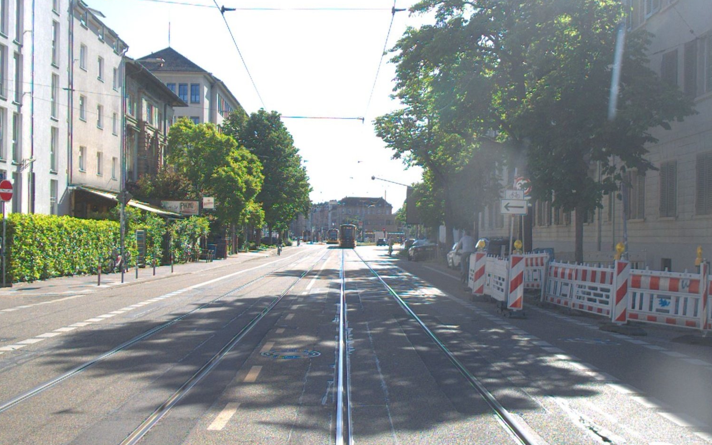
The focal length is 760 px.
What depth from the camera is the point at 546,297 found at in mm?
19268

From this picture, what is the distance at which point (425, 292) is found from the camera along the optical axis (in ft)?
69.1

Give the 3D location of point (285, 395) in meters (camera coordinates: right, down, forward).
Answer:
(-0.68, 1.59, 7.36)

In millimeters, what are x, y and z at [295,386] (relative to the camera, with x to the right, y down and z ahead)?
(-624, 1605, 7843)

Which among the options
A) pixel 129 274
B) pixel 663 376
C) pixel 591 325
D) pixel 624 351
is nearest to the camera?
pixel 663 376

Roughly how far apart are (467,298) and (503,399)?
41.6 ft

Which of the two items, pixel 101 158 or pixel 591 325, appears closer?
pixel 591 325

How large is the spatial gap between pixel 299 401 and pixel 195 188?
57258 millimetres

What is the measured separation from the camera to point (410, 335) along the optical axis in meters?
11.9

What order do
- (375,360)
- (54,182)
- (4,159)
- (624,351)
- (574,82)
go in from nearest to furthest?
1. (375,360)
2. (624,351)
3. (574,82)
4. (4,159)
5. (54,182)

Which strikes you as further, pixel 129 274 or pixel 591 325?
pixel 129 274

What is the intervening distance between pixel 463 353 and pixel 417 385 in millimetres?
2325

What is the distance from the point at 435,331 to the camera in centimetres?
1267

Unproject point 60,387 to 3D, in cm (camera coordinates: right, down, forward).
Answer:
(-301, 161, 781)

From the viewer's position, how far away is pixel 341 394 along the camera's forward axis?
7.59 meters

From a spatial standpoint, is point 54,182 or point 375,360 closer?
point 375,360

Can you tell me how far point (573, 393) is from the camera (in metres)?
7.70

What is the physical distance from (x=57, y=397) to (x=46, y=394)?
233 mm

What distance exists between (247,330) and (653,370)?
6.47 meters

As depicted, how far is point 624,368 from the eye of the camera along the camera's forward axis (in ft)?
29.9

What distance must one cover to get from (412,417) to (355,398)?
93cm

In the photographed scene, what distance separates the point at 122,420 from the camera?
20.8ft

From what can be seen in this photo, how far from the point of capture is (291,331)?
12.2 m
